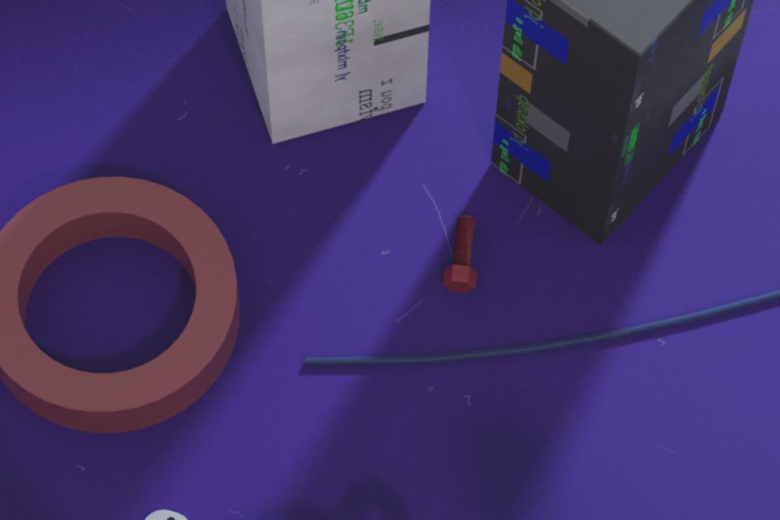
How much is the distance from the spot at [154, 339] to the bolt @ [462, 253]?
Approx. 5.5 inches.

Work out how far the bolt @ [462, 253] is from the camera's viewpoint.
Approx. 38.8 inches.

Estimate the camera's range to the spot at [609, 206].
Approx. 37.9 inches.

